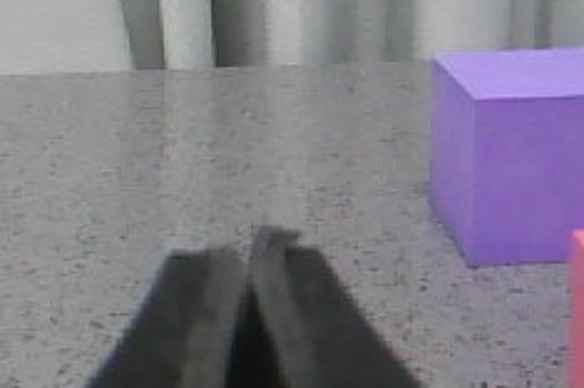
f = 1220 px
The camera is 7.0 inches above the table.
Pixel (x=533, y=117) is 2.1 inches above the table.
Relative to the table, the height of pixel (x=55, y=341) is 0.0 inches.
